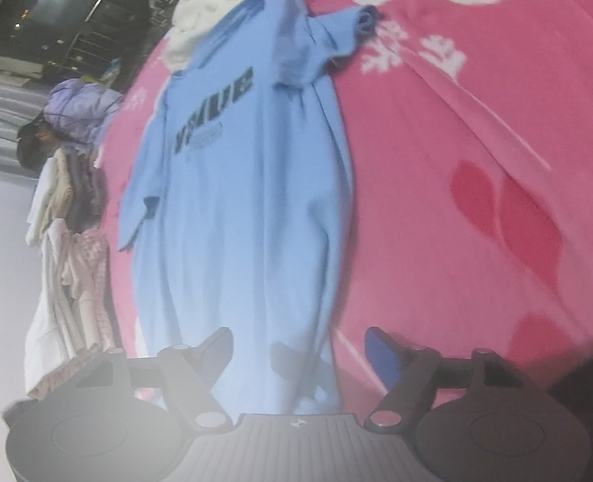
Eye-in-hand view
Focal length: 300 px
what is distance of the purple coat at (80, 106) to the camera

93.4 cm

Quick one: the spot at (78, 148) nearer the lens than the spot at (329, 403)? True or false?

false

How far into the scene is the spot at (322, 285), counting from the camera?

18.7 cm

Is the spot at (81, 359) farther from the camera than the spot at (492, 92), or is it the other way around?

the spot at (81, 359)

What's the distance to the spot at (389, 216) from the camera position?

17.2 cm

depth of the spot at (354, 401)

16.0 cm

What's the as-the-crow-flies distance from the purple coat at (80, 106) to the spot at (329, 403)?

139.2 cm

